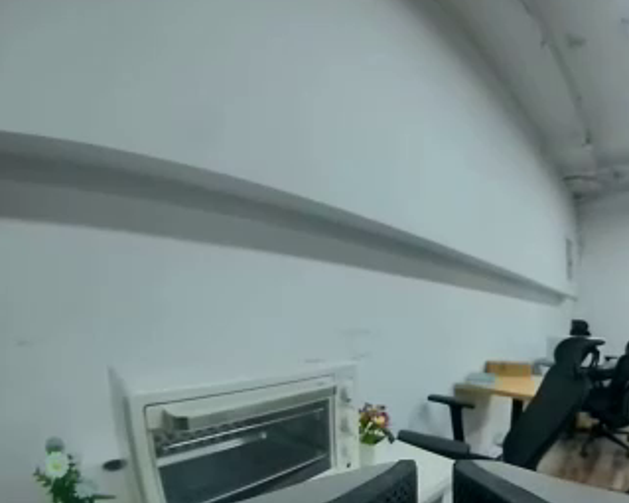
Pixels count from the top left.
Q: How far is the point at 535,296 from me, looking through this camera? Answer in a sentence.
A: The point at 535,296 sits 234.4 centimeters from the camera.
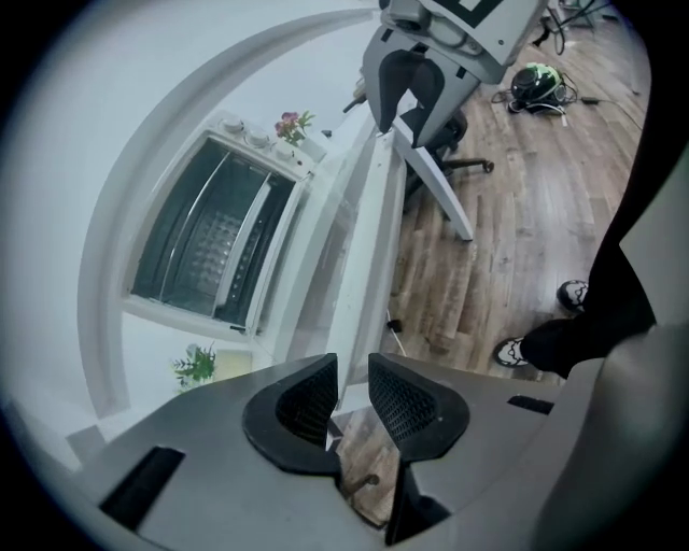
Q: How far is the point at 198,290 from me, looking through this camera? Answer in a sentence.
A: The point at 198,290 sits 36.7 centimeters from the camera.
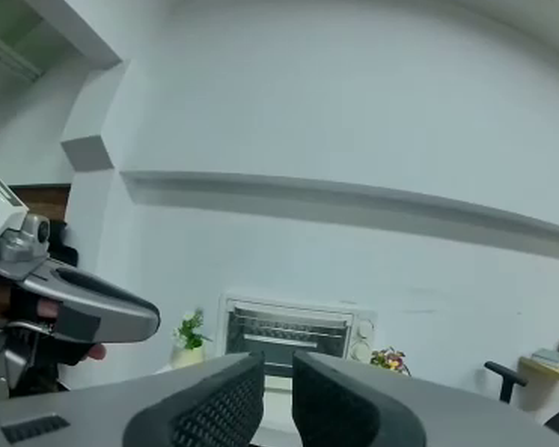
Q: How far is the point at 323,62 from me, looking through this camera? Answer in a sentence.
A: The point at 323,62 sits 109.6 centimeters from the camera.
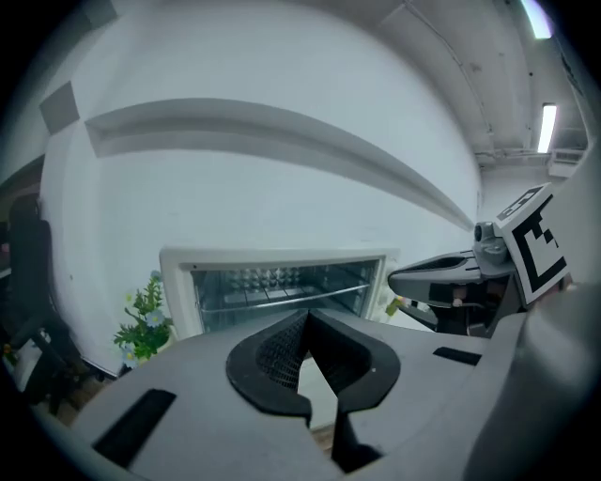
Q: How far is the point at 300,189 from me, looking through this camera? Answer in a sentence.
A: The point at 300,189 sits 65.7 centimeters from the camera.
